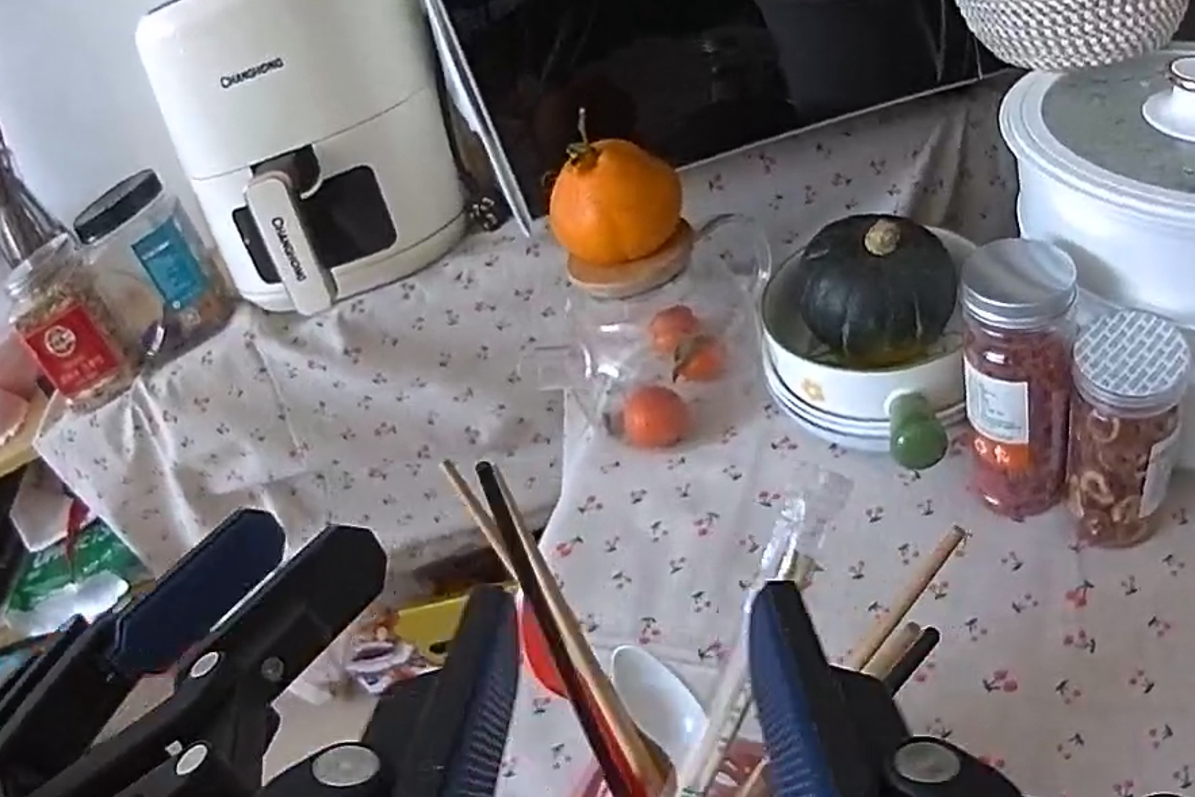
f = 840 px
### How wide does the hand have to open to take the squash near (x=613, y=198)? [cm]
7.8

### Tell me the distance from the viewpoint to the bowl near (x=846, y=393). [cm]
45.8

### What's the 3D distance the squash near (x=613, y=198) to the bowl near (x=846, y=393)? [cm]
17.2

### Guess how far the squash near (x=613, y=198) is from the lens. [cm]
46.8

